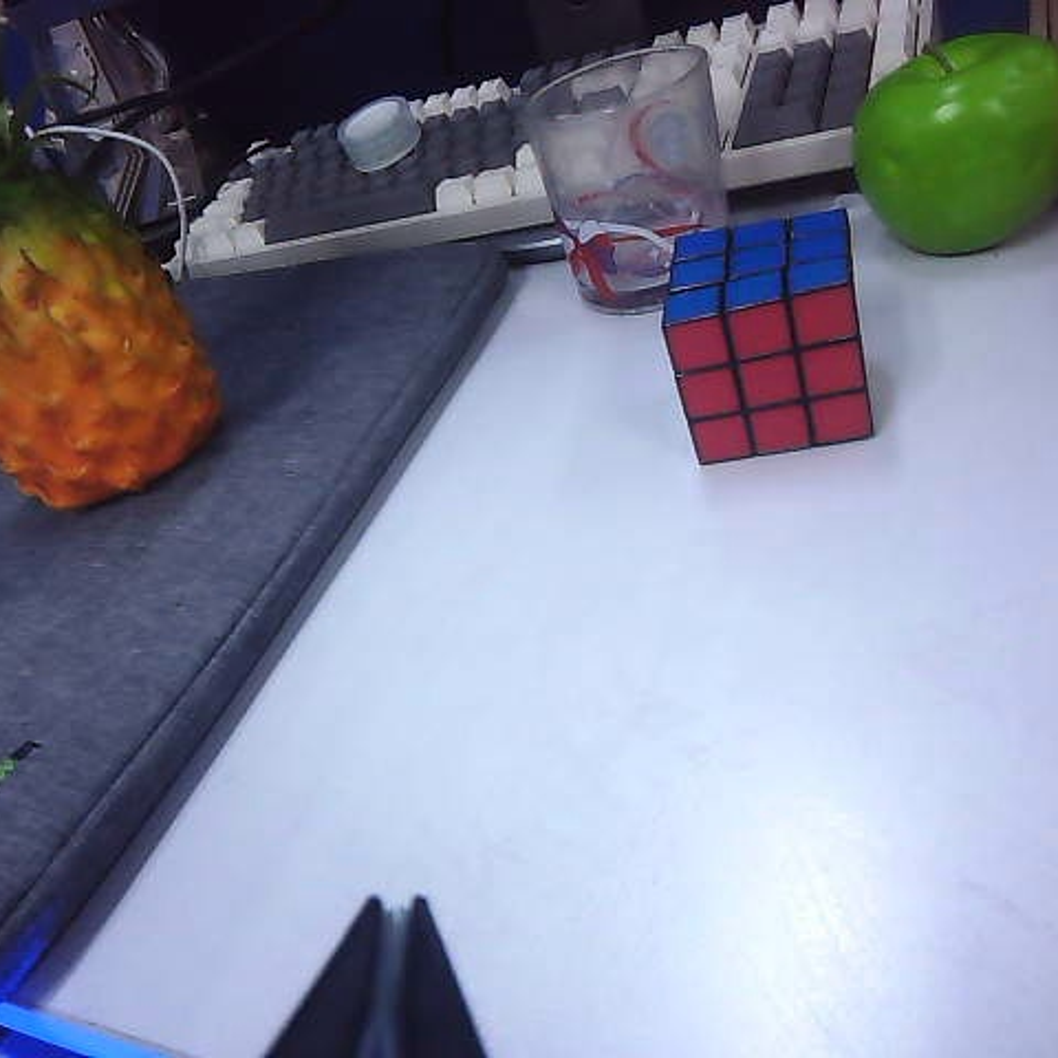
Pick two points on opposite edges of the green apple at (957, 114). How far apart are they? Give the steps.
Physical size ≈ 7.6 cm
Endpoints: (919, 57), (1028, 221)
Apparent size = √((1028 - 919)² + (221 - 57)²) = 197 px
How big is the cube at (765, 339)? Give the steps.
Physical size ≈ 7.8 cm
Endpoints: (748, 225), (783, 449)
Apparent size = √((783 - 748)² + (449 - 225)²) = 227 px
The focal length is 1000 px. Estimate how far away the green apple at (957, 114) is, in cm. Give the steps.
Depth = focal length · physical size / apparent size = 1000 · 7.6 / 197 = 38.6 cm
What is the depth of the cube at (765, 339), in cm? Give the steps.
Depth = focal length · physical size / apparent size = 1000 · 7.8 / 227 = 34.4 cm
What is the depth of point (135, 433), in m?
0.40
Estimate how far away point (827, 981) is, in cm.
20.6
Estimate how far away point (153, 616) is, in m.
0.35
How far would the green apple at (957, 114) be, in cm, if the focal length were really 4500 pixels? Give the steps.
Depth = focal length · physical size / apparent size = 4500 · 7.6 / 197 = 173.6 cm
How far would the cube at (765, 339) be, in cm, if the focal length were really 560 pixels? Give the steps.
Depth = focal length · physical size / apparent size = 560 · 7.8 / 227 = 19.2 cm
